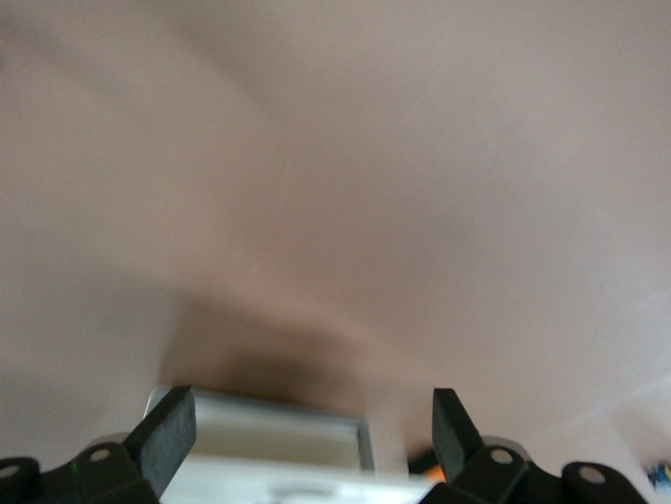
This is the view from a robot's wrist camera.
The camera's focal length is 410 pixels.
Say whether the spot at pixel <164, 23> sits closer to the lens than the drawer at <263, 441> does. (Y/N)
Y

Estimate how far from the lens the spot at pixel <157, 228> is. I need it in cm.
The z-distance from the camera to the spot at pixel <157, 228> is 35.5 cm.

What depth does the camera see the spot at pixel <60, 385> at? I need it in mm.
The estimated depth of the spot at pixel <60, 385> from the camera is 487 mm.

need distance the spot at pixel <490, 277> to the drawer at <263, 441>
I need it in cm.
The 3D distance between the spot at pixel <490, 277> and the drawer at <263, 441> comes to 35.9 cm.

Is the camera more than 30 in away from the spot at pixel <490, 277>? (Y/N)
N

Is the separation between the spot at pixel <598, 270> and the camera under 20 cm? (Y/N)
N

